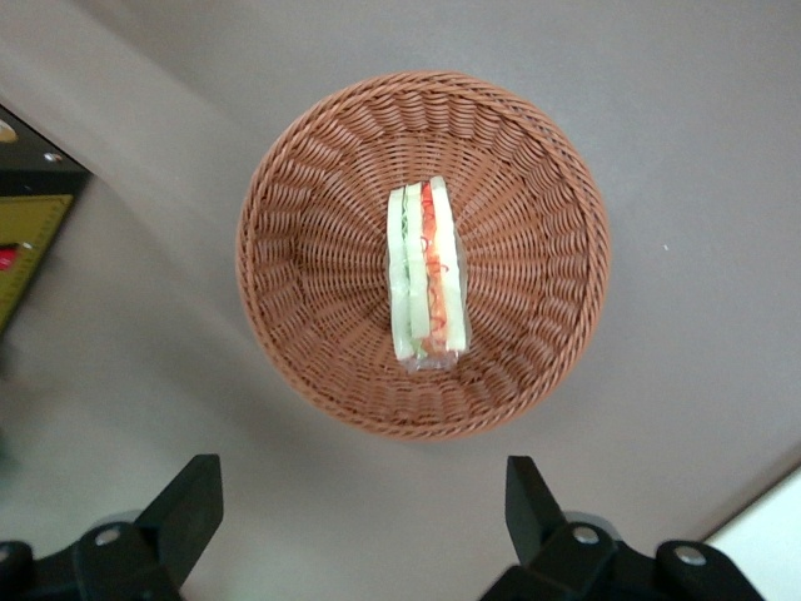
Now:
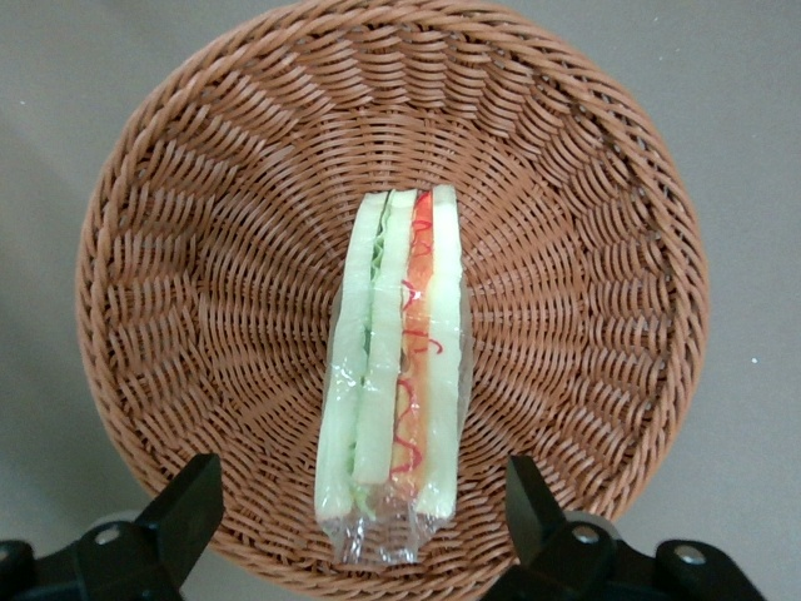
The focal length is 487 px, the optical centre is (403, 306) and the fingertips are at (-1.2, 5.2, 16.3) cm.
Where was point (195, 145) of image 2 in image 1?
[288, 183]
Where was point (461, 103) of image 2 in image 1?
[437, 124]
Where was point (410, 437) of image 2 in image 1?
[437, 314]
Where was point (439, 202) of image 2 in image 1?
[435, 187]
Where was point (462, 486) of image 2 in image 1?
[487, 363]
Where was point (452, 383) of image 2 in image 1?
[456, 285]
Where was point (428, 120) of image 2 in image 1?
[420, 137]
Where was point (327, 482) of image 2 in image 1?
[400, 340]
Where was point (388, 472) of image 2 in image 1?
[429, 332]
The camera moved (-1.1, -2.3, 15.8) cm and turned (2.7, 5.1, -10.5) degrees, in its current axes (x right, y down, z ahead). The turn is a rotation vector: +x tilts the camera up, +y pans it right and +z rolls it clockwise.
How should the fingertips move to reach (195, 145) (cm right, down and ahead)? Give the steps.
Match in image 1: (288, 183)
Lens distortion: small
Corrected for the turn = (288, 183) rotated by (-2.7, -5.1, 10.5) degrees = (266, 181)
Shift in x = 266 - 195 = 71 px
Pixels from centre = 266 - 403 = -137 px
Depth = (focal length * move right - pixels from centre * move ahead) / shift = (487 * (-1.1) - (-137) * 15.8) / 71 = (-535.7 - (-2164.6)) / 71 = 1628.9 / 71 = 22.9 cm
Right of the camera = (x - centre x) * depth / focal length = (195 - 403) * 22.9 / 487 = -9.8 cm
Down from the camera = (y - centre y) * depth / focal length = (145 - 306) * 22.9 / 487 = -7.6 cm
Offset = (right, down, depth) - fingertips = (-9.8, -7.6, 22.9) - (-1.2, 5.2, 16.3) = (-8.6, -12.8, 6.6) cm
Between the fingers? no
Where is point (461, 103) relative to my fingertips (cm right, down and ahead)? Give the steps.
Match in image 1: (437, 124)
Lens distortion: small
Corrected for the turn = (437, 124) rotated by (-2.7, -5.1, 10.5) degrees = (423, 156)
Shift in y = 156 - 103 = 53 px
Pixels from centre = 156 - 306 = -150 px
Depth = (focal length * move down - pixels from centre * move ahead) / shift = (487 * (-2.3) - (-150) * 15.8) / 53 = (-1120.1 - (-2370)) / 53 = 1249.9 / 53 = 23.6 cm
Right of the camera = (x - centre x) * depth / focal length = (461 - 403) * 23.6 / 487 = 2.8 cm
Down from the camera = (y - centre y) * depth / focal length = (103 - 306) * 23.6 / 487 = -9.8 cm
Offset = (right, down, depth) - fingertips = (2.8, -9.8, 23.6) - (-1.2, 5.2, 16.3) = (4.0, -15.0, 7.3) cm
Between the fingers? no
